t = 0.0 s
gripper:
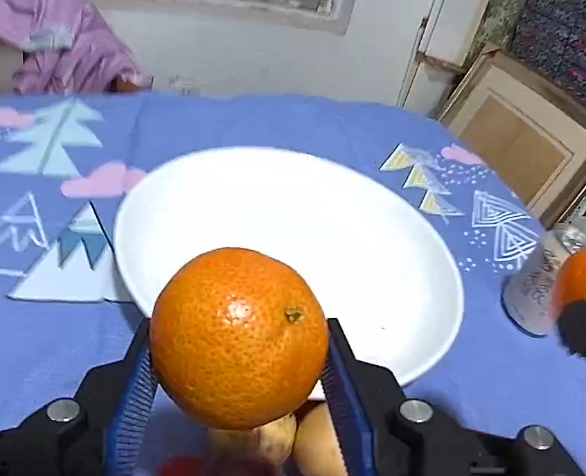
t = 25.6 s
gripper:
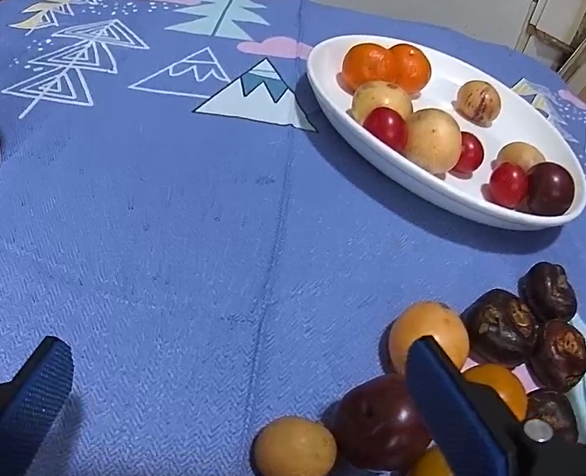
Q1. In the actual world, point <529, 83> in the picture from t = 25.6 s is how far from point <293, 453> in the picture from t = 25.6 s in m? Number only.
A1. 0.582

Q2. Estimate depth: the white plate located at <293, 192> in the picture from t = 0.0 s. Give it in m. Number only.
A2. 0.389

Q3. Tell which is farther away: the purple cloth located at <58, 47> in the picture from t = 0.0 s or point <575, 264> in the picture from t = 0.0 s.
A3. purple cloth located at <58, 47> in the picture from t = 0.0 s

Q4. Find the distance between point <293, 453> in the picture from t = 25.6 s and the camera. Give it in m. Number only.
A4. 0.136

